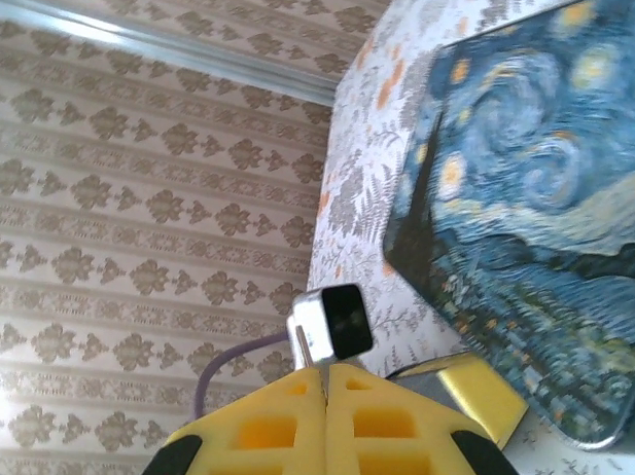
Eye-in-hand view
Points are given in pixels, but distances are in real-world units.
distance the point at (x=132, y=433) and the point at (x=441, y=397)
Tell me briefly.
0.74m
So is the point at (x=132, y=433) further from the camera than 0.6m, would you say?
Yes
Is the point at (x=441, y=397) farther from the camera than the point at (x=314, y=56), or is it the other way around? Tell me briefly.
The point at (x=314, y=56) is further away.
Tell me: the point at (x=121, y=243) or the point at (x=592, y=58), which is nearer the camera? Tell me briefly.
The closer one is the point at (x=592, y=58).
From where this photo was taken, how far away is the point at (x=575, y=201)? Tell me briefly.
0.12m, roughly.
Give me the depth of the point at (x=277, y=198). Tell me briefly.
The point at (x=277, y=198) sits about 0.85m away.
